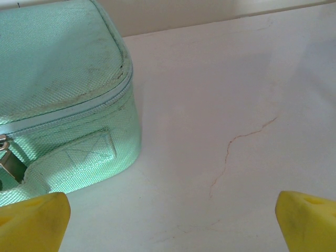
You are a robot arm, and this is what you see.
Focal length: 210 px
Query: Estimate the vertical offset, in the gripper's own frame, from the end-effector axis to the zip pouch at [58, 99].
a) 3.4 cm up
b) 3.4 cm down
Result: a) 3.4 cm up
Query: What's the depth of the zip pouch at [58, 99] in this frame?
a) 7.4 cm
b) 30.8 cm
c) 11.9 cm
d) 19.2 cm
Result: c) 11.9 cm
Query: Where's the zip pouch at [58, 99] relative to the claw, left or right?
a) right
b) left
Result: b) left
